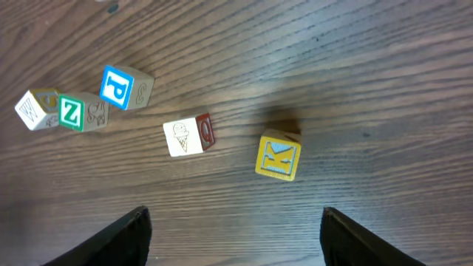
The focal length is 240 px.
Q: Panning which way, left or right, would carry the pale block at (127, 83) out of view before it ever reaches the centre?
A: right
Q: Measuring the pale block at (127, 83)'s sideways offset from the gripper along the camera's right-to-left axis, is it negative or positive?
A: positive
